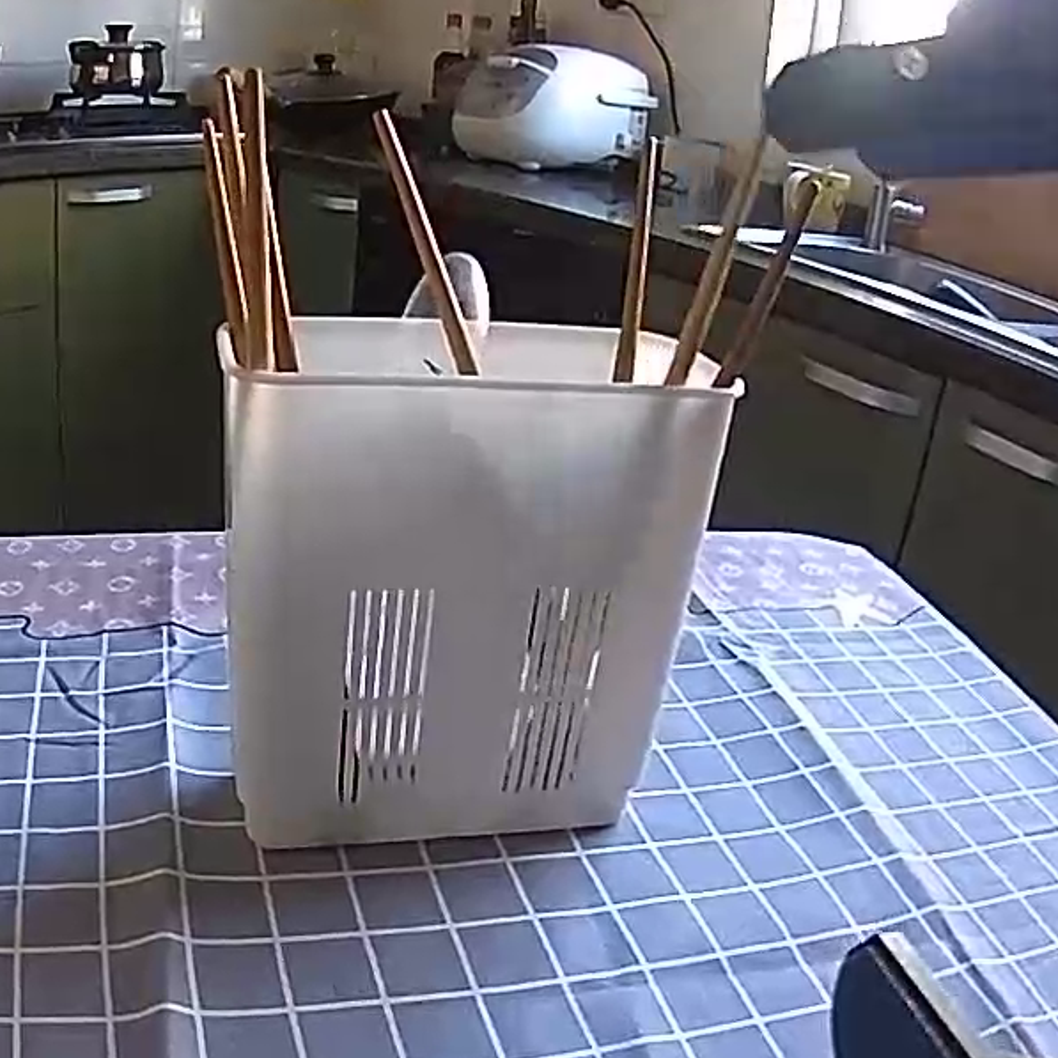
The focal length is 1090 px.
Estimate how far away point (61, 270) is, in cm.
167.8
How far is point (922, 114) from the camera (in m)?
0.153
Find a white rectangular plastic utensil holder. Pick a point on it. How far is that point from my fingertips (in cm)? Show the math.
Where the fingertips would meet: at (382, 931), depth: about 13.1 cm
White rectangular plastic utensil holder: at (458, 569), depth: about 30.4 cm
Ahead = object depth - fingertip depth = 30.4 - 13.1 = 17.3 cm
Right of the fingertips: about 2.1 cm
Down from the fingertips: about -5.6 cm
Straight-line distance = sqrt(ahead^2 + right^2 + down^2) = sqrt(17.3^2 + 2.1^2 + (-5.6)^2) = 18.3 cm
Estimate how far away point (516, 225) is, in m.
1.298
